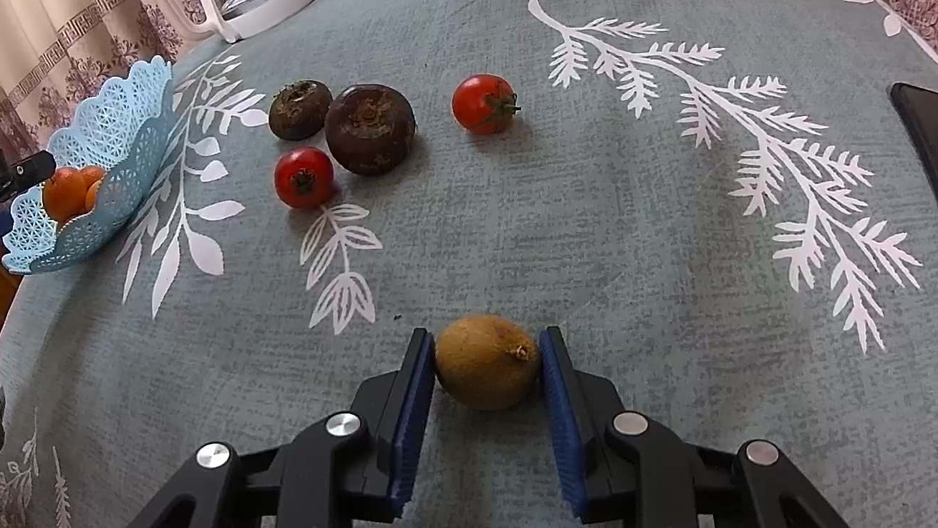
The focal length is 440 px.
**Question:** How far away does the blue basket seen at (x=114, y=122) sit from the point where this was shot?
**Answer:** 300 mm

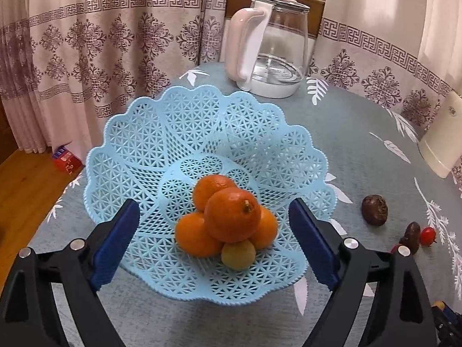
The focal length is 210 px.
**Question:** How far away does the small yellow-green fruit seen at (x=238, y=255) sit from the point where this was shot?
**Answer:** 132 mm

